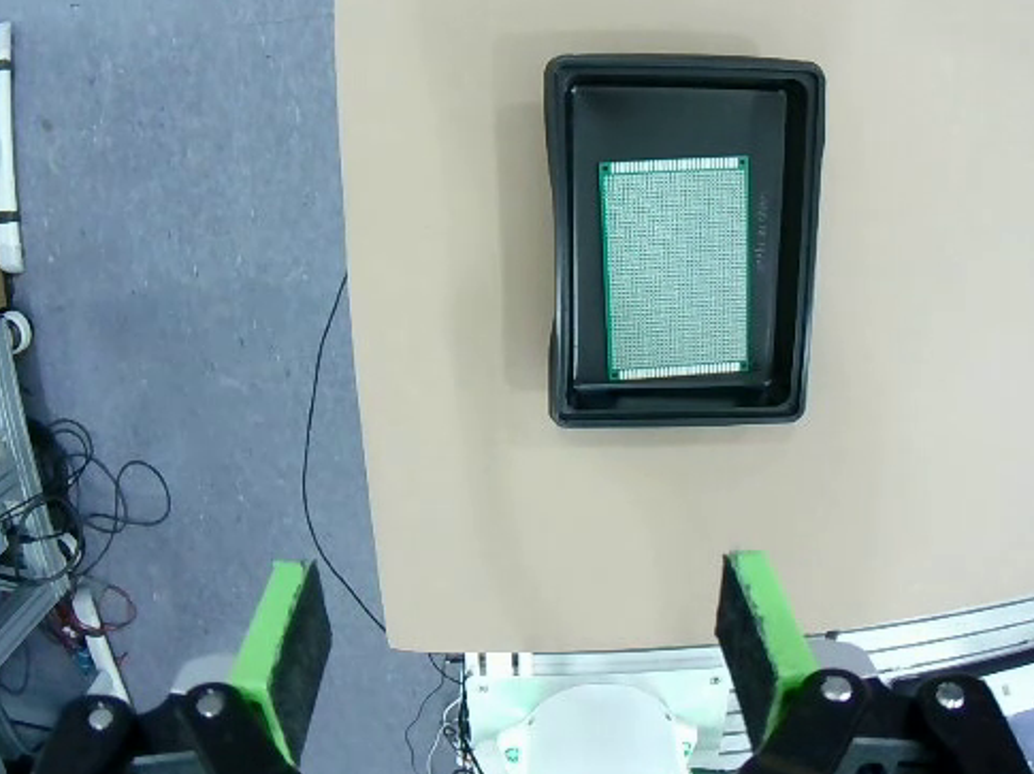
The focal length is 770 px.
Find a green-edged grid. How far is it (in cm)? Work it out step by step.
Location: (676, 212)
Endpoints: (673, 158), (684, 375)
Size in pixels = √((684 − 673)² + (375 − 158)²) = 217 px
True size ≈ 12.0 cm
Distance = focal length × true size / size in pixels = 770 × 12.0 / 217 = 42.6 cm
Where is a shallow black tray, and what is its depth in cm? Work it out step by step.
Location: (615, 105)
Endpoints: (684, 56), (684, 423)
Size in pixels = 423 − 56 = 367 px
True size ≈ 18.8 cm
Distance = focal length × true size / size in pixels = 770 × 18.8 / 367 = 39.4 cm
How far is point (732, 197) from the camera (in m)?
0.394
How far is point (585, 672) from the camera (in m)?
0.638
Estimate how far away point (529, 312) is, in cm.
41.6
